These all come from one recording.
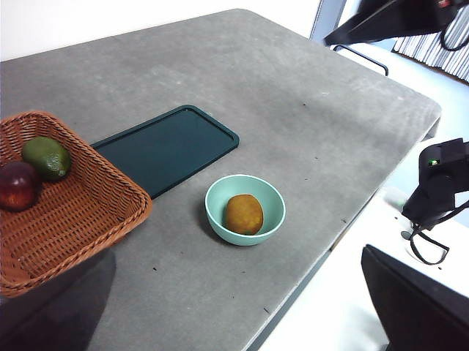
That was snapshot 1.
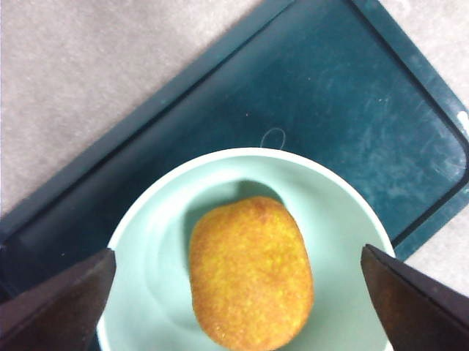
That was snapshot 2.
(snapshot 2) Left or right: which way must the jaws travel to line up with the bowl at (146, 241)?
left
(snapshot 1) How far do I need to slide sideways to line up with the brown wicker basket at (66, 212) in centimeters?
25.2 centimetres left
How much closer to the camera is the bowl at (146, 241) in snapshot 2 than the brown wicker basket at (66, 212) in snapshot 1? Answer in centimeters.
31.6 centimetres
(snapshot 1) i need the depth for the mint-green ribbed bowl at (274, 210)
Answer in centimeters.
51.8 centimetres
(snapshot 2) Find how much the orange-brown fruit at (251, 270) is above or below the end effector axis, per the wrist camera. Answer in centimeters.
1.8 centimetres down
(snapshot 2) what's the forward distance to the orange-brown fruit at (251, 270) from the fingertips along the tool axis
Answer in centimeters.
1.6 centimetres
